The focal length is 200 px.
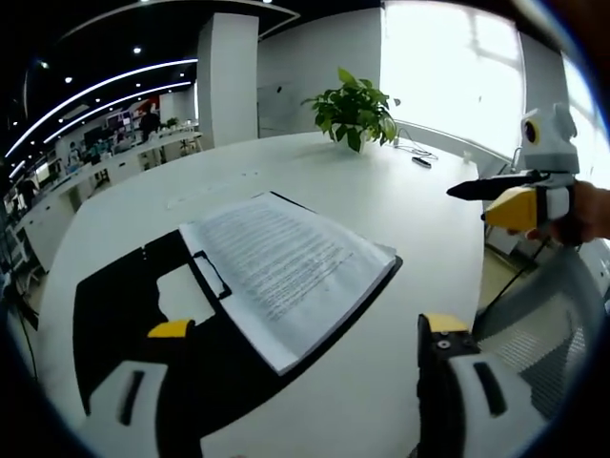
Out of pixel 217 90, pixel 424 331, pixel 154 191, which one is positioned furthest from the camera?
pixel 217 90

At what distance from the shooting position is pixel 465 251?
11.31 inches

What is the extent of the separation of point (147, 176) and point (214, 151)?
363 mm

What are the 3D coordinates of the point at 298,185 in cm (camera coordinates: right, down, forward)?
(-2.1, -10.6, 48.7)

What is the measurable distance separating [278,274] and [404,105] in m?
2.458

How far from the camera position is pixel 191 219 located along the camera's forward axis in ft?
1.147

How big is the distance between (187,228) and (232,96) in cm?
276.5

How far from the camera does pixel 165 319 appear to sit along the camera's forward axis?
0.174 metres

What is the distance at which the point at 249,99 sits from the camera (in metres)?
2.418

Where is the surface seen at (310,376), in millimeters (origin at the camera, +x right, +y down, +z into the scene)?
(3, 132, 144)

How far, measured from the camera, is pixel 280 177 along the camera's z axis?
52.7cm

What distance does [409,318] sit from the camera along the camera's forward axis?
19.2 centimetres

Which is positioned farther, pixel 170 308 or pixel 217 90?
pixel 217 90

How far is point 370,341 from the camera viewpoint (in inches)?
6.82

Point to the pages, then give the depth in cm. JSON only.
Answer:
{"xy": [286, 268], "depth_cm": 24.1}

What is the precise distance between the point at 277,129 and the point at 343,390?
3.589 m

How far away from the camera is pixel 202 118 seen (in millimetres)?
2323

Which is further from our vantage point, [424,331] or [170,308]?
[170,308]
